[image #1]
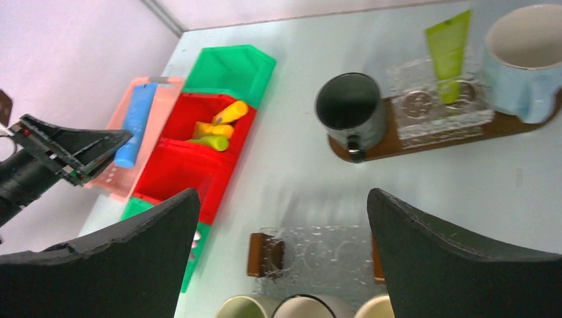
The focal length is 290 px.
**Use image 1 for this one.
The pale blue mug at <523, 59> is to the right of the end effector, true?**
yes

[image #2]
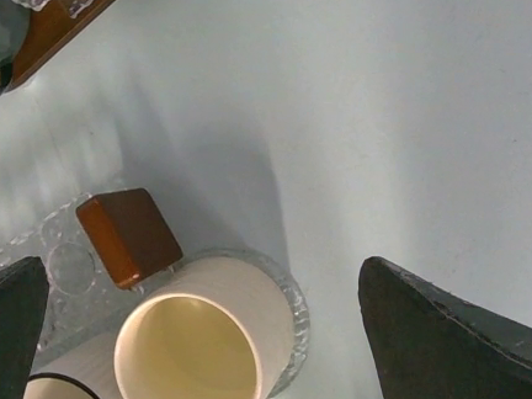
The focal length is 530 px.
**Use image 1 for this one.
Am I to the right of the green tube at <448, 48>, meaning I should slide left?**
no

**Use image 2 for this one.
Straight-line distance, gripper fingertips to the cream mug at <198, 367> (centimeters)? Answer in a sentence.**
That's about 25.5 cm.

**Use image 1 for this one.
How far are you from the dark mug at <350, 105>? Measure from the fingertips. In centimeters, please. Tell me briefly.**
33.2 cm away.

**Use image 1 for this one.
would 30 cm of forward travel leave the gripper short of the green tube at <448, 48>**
no

